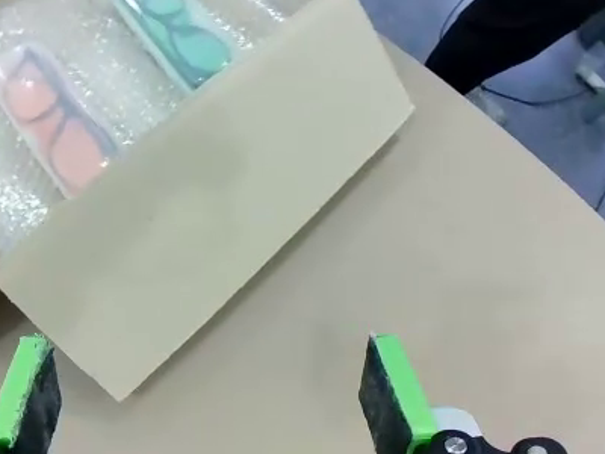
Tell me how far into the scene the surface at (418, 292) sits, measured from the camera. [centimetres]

43.8 centimetres

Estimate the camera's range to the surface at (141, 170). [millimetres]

334 millimetres

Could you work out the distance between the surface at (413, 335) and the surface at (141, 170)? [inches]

9.6 inches

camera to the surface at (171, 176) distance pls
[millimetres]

345 millimetres

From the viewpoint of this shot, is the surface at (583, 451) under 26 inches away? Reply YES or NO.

YES

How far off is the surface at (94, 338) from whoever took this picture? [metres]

0.333 metres

